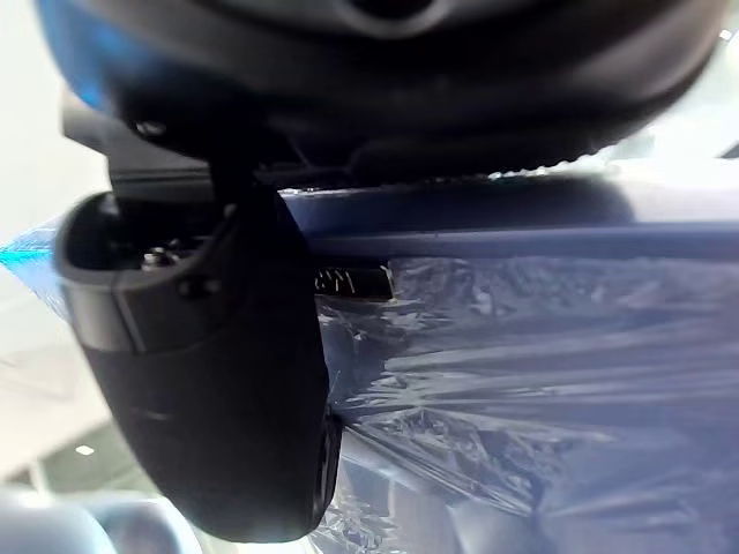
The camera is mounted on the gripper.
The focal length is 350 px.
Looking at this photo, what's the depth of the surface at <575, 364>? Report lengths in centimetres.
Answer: 7.0 centimetres.
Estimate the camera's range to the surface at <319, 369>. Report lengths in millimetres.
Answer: 79 millimetres.
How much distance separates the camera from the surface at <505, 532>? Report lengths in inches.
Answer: 4.8 inches.
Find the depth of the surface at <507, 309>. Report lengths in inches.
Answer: 2.6 inches.
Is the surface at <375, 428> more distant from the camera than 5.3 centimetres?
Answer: Yes.
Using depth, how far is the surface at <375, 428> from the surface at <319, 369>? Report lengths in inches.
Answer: 1.7 inches.
